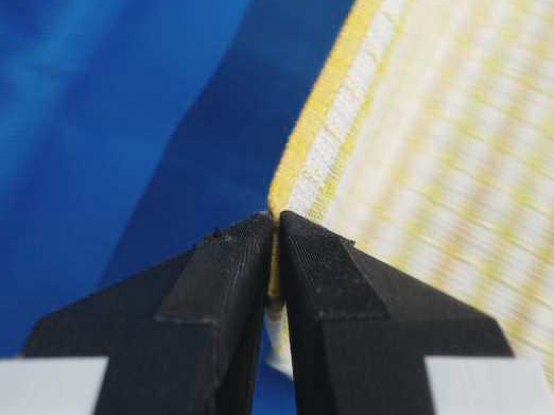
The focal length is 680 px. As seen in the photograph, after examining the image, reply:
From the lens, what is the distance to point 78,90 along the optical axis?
0.220m

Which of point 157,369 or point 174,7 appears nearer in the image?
point 157,369

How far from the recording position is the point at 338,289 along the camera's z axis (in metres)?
0.103

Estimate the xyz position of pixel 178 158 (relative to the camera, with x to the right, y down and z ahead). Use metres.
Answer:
(-0.031, -0.015, 0.214)

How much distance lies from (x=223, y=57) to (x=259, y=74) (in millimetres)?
14

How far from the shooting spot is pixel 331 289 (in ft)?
0.338

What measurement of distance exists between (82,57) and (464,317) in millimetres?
174

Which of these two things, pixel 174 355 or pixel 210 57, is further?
pixel 210 57

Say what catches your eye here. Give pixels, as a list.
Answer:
- towel (449, 168)

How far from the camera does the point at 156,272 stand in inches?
4.40

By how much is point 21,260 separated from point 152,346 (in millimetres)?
141

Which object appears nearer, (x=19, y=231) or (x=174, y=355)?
(x=174, y=355)

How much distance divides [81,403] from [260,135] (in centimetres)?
15.8

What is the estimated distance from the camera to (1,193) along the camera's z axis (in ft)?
0.686

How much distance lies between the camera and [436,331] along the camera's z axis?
0.277 ft

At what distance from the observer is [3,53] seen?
22.3 cm

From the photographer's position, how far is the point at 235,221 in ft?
0.682

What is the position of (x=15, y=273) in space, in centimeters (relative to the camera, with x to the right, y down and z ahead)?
(-7.9, 2.0, 20.2)
